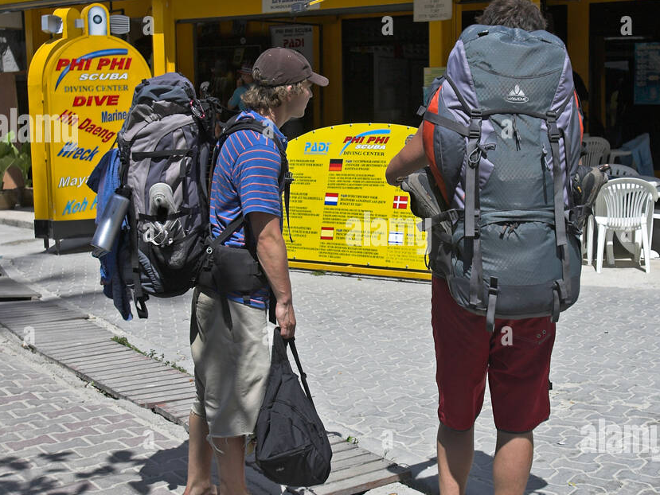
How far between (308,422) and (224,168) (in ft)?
3.51

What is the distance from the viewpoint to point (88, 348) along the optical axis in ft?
25.3

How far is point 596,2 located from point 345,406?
390 inches

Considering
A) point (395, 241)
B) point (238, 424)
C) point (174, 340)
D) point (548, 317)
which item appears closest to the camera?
point (548, 317)

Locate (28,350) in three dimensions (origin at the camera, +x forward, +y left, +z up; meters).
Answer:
(7.76, 2.26, -0.77)

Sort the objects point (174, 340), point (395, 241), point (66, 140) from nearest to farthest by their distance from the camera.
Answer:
point (174, 340), point (395, 241), point (66, 140)

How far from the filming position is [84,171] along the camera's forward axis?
1234 centimetres

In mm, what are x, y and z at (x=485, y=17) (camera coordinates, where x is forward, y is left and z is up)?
(3597, -550, 815)

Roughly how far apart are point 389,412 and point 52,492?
2.03 meters

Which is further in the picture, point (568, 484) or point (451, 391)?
point (568, 484)

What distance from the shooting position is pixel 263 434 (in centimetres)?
405

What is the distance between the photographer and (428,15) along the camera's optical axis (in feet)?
38.0

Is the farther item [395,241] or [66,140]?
[66,140]

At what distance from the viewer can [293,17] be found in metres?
15.9

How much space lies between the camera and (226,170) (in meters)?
4.09

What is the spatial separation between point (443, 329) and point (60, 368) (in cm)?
425

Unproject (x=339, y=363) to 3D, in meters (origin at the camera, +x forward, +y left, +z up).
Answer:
(7.16, -0.07, -0.82)

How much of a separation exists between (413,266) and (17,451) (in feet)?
17.1

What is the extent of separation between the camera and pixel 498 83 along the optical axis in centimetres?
338

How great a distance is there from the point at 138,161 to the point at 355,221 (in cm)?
611

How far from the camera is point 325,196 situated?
1049cm

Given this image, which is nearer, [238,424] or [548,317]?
[548,317]

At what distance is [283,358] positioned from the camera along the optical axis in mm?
4180
